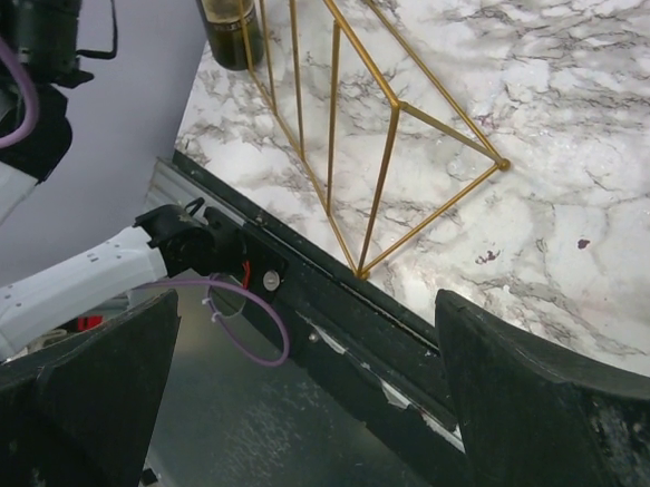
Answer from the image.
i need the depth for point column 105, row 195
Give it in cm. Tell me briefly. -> Along the camera's viewing axis, point column 105, row 195 is 76.9 cm out.
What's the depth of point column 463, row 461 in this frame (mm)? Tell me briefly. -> The depth of point column 463, row 461 is 429 mm.
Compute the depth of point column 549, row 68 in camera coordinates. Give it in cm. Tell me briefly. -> Point column 549, row 68 is at a depth of 39.5 cm.
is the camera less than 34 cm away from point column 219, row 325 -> Nope
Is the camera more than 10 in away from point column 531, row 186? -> Yep
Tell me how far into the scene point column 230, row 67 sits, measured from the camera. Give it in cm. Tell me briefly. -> The distance between the lens and point column 230, row 67 is 63.0 cm.
